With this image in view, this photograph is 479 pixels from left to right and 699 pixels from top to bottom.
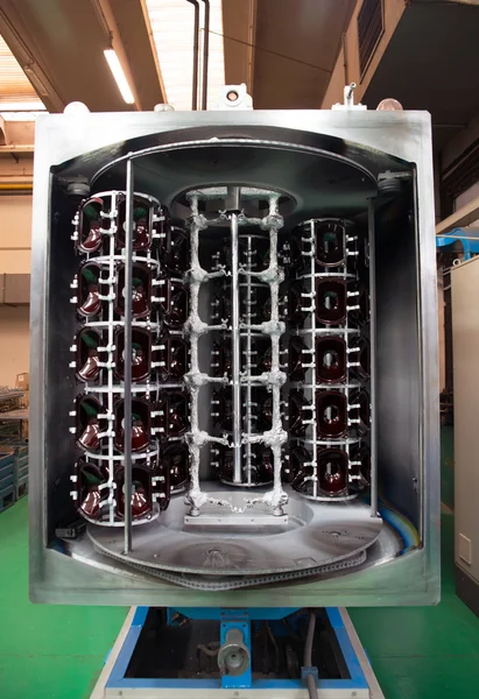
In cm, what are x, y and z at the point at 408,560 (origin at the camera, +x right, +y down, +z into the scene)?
(51, 64, 141)

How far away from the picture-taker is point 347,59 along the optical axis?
3.81 meters

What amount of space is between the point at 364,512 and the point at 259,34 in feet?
13.0

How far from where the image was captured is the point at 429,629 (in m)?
2.33

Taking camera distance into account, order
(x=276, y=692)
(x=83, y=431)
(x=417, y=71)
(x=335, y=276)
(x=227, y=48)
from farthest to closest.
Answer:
1. (x=227, y=48)
2. (x=417, y=71)
3. (x=335, y=276)
4. (x=83, y=431)
5. (x=276, y=692)

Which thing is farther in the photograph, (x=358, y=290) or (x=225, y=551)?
(x=358, y=290)

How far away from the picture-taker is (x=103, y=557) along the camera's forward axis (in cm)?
149

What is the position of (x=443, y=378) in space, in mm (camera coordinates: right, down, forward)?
(2361, 331, 5383)

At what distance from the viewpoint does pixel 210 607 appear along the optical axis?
147 centimetres

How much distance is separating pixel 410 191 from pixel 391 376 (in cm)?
75

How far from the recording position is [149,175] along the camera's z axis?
1.67m

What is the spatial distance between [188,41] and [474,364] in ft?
12.6

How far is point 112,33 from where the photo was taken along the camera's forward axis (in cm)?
363

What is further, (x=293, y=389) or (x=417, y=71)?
(x=417, y=71)

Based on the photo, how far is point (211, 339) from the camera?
7.79ft

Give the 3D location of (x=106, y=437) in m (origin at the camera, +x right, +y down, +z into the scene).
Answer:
(-0.46, 0.31, 1.62)

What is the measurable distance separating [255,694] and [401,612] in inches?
57.0

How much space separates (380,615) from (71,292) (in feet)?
7.38

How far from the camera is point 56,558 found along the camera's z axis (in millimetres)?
1430

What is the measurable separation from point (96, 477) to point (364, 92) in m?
3.40

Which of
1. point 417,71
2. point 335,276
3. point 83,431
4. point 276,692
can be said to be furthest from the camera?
point 417,71

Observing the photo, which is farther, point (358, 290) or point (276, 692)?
point (358, 290)

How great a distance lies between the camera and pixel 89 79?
414cm
